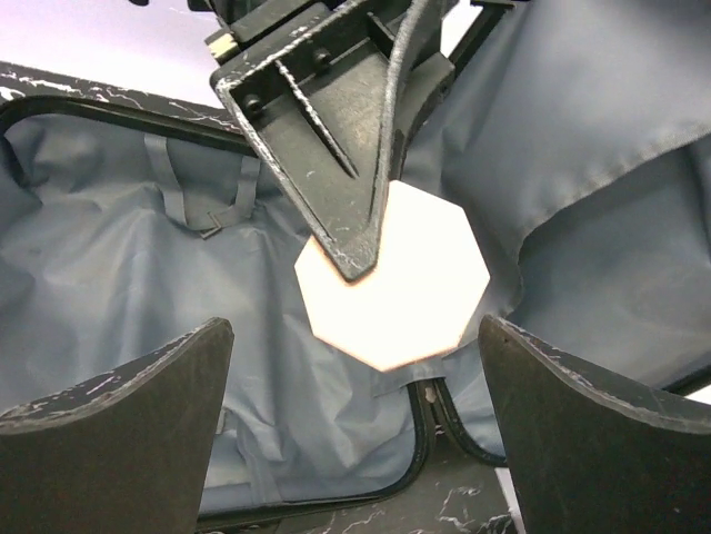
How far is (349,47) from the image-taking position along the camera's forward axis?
0.531ft

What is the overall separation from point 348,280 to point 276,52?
0.269ft

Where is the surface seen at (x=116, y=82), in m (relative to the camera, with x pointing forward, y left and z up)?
(0.643, 0.365, 0.282)

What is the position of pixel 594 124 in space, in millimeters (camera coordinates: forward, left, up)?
(360, -196, 123)

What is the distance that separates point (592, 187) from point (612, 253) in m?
0.098

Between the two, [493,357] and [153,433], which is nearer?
[153,433]

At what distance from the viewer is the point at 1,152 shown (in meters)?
0.401

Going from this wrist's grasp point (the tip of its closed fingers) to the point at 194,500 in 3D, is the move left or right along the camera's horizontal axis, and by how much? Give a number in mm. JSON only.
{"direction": "left", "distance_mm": 40}

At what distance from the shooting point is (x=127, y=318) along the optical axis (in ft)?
1.458

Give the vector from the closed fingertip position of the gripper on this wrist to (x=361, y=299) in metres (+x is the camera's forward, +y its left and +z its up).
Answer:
(-0.001, -0.002, 0.010)

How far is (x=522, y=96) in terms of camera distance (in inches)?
16.80

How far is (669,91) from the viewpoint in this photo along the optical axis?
1.071 ft

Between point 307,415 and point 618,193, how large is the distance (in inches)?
15.64

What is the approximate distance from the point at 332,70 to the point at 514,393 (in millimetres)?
128

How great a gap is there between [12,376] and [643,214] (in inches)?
22.43

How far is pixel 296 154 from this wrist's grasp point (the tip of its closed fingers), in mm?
65

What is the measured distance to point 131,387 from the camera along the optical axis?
8.8 centimetres

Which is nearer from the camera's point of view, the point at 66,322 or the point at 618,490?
the point at 618,490

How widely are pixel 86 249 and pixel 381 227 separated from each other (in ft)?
1.435

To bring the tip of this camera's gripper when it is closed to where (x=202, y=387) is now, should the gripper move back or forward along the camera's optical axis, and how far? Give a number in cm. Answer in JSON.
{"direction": "back", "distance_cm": 3.2}

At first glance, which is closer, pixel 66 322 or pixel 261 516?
pixel 261 516

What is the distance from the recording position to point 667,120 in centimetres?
32.2

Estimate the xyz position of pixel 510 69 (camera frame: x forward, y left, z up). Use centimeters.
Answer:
(45.3, -15.8, 21.2)

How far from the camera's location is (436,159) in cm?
58.4

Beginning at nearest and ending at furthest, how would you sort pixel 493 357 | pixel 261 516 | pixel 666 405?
1. pixel 666 405
2. pixel 493 357
3. pixel 261 516

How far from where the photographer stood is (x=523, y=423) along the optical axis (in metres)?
0.115

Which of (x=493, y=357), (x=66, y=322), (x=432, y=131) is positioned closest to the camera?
(x=493, y=357)
